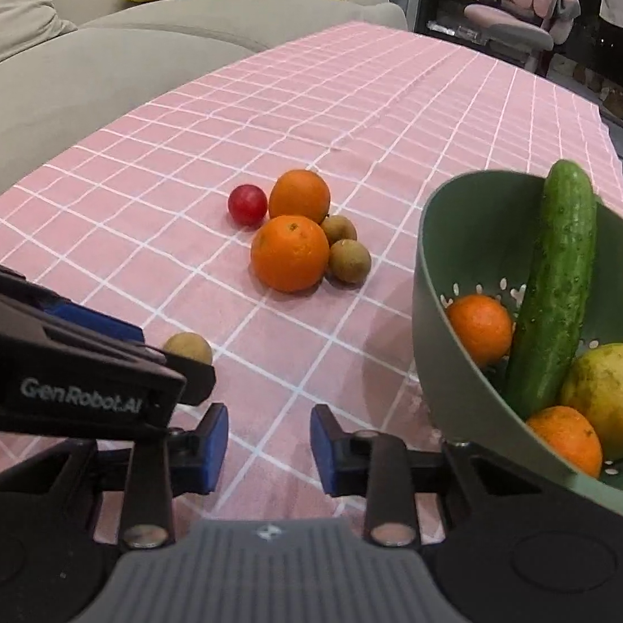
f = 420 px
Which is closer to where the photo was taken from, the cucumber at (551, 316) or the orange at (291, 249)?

The cucumber

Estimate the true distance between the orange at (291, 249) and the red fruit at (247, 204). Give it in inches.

2.7 in

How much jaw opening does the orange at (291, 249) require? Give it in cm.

4.5 cm

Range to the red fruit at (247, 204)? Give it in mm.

278 mm

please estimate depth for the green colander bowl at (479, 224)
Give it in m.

0.222 m

